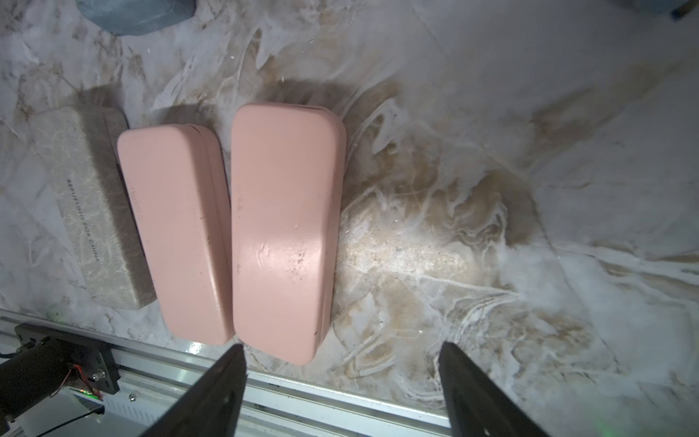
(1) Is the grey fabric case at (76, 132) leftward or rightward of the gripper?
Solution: Left.
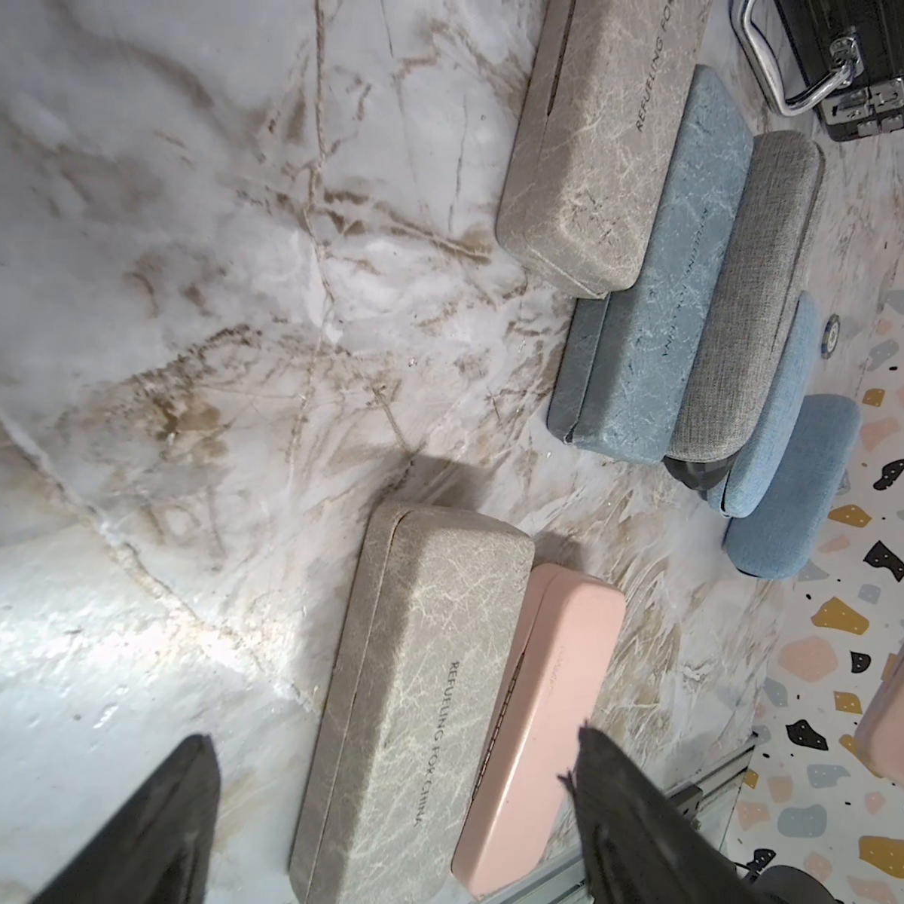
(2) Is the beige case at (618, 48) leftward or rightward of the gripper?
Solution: Right.
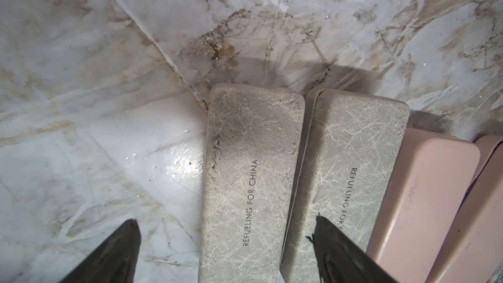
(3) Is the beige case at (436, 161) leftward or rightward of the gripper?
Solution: Right.
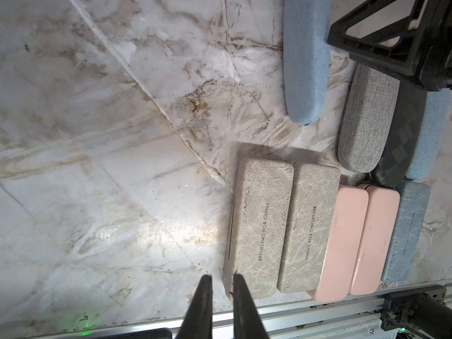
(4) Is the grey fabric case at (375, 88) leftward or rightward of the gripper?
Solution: Right.
